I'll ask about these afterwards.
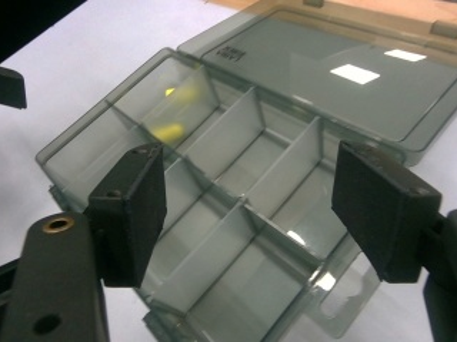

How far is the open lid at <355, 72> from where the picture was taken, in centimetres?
23.4
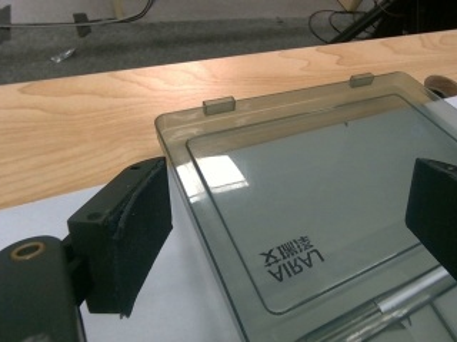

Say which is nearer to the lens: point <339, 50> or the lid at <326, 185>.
lid at <326, 185>
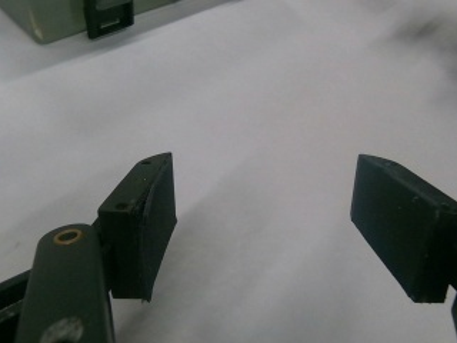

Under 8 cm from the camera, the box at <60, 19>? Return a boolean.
false
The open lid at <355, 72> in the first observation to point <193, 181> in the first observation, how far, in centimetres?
14.8
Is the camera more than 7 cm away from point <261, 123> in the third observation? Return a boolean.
true
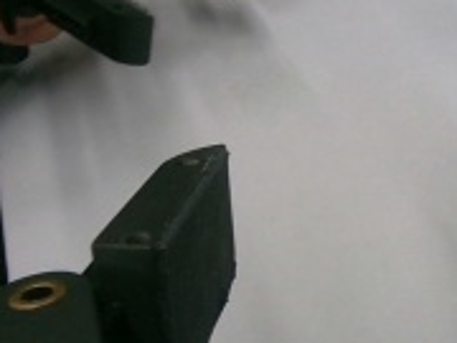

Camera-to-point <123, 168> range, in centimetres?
26.7
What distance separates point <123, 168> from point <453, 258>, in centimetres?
16.0
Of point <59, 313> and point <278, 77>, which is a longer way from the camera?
point <278, 77>
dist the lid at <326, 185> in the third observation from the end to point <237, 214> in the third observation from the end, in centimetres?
5.6
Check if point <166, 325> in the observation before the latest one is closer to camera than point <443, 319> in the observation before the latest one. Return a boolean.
true
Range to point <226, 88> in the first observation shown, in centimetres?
24.2
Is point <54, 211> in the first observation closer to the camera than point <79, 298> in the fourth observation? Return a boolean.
false
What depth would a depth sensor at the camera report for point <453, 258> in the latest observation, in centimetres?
15.8
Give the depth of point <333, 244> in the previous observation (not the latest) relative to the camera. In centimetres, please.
14.4
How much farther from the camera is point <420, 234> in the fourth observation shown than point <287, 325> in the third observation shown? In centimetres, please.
4.9
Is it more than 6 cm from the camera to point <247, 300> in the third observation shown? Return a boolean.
true
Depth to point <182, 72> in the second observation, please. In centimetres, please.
23.9
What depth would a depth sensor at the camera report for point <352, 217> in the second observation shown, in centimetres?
16.7
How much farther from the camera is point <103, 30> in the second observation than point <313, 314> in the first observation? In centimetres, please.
114.8
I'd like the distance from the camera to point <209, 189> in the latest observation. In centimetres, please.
9.4
